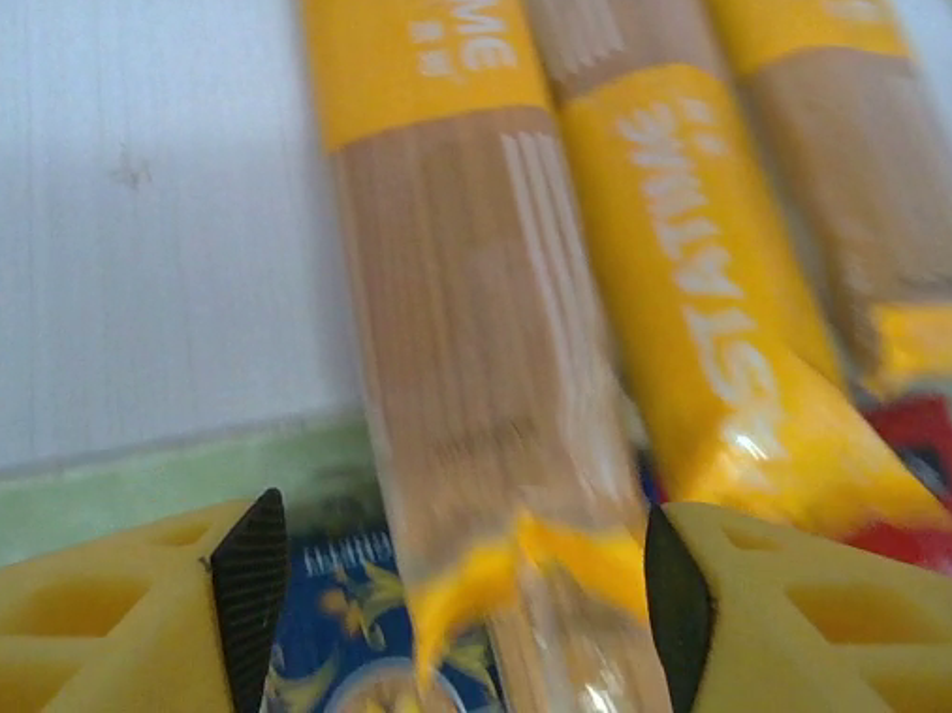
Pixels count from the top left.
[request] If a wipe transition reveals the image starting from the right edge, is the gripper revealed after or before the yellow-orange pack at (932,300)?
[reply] After
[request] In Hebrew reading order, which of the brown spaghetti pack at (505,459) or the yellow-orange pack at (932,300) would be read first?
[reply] The yellow-orange pack
